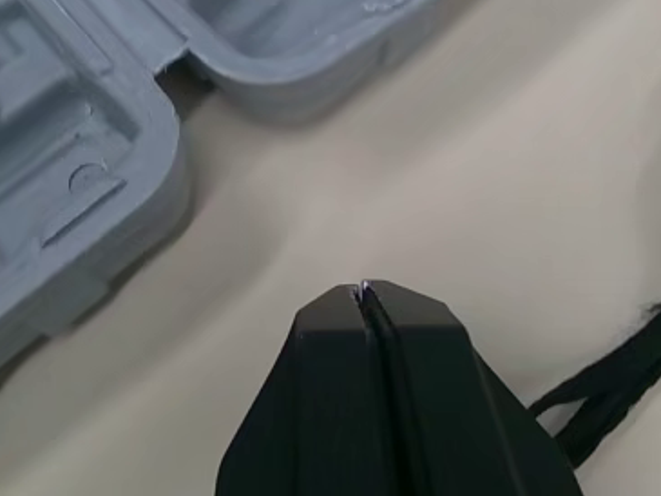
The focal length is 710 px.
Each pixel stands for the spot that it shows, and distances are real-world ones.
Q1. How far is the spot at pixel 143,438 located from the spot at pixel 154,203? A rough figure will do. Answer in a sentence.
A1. Taking depth into account, the spot at pixel 143,438 and the spot at pixel 154,203 are 4 cm apart.

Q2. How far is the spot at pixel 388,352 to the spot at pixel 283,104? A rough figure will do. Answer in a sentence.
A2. The direct distance between the spot at pixel 388,352 and the spot at pixel 283,104 works out to 6 cm.

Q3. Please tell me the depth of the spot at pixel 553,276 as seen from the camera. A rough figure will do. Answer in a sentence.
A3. The z-distance from the camera to the spot at pixel 553,276 is 12 cm.

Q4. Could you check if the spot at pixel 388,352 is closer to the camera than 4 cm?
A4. no

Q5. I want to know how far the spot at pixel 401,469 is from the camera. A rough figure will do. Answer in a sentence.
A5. The spot at pixel 401,469 appears at a camera distance of 6 cm.

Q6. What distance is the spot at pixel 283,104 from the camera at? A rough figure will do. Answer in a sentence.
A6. The estimated depth of the spot at pixel 283,104 from the camera is 12 cm.

